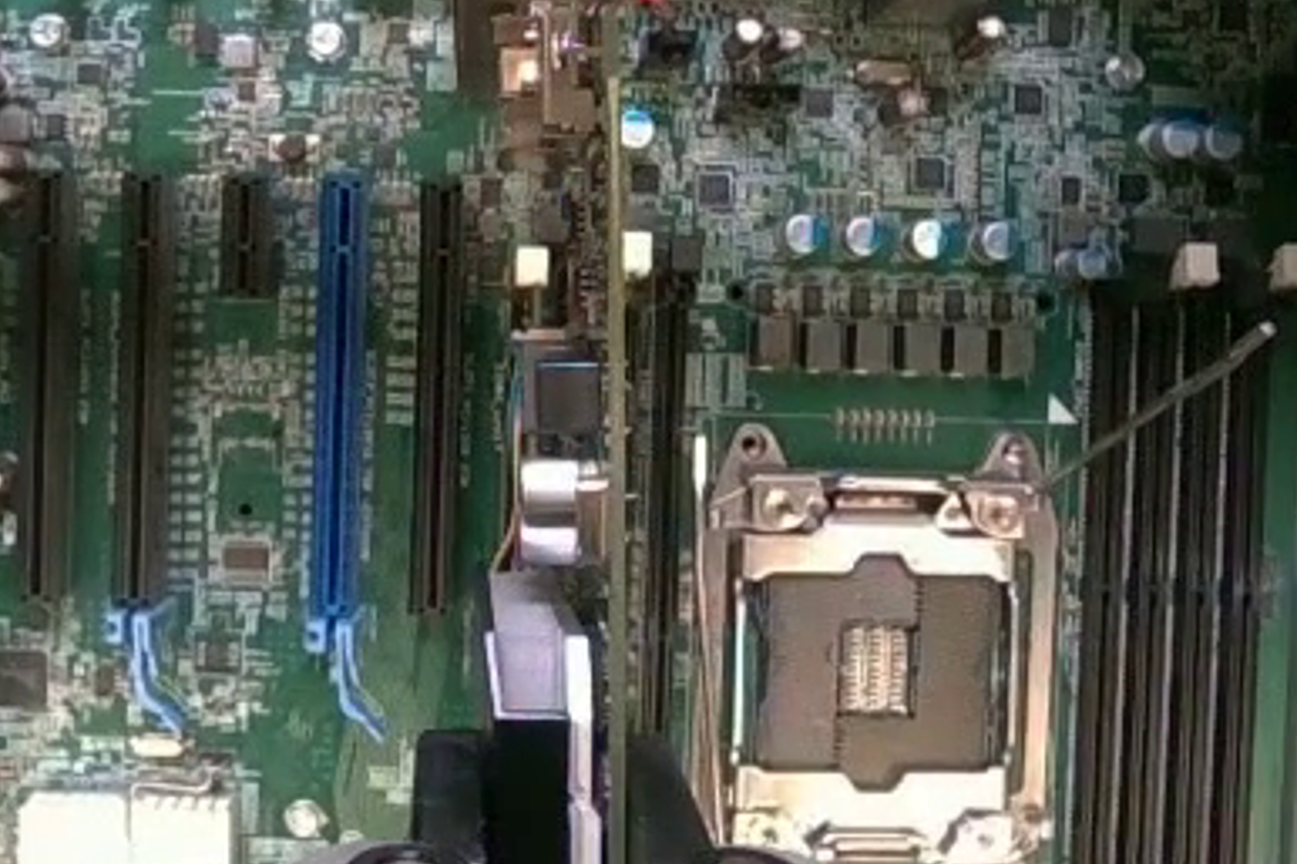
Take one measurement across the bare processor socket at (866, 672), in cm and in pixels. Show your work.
Actual span ≈ 7.0 cm
Opposite edges: (727, 669), (1050, 678)
Span in pixels = √((1050 − 727)² + (678 − 669)²) = 323 px
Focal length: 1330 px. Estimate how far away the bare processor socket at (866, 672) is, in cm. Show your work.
Distance from the camera = focal length × actual span / span in pixels = 1330 × 7.0 / 323 = 28.8 cm
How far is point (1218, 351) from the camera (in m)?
0.28
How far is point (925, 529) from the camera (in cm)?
27.7
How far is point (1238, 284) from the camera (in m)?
0.27
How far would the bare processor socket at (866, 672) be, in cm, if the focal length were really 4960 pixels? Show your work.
Distance from the camera = focal length × actual span / span in pixels = 4960 × 7.0 / 323 = 107.5 cm
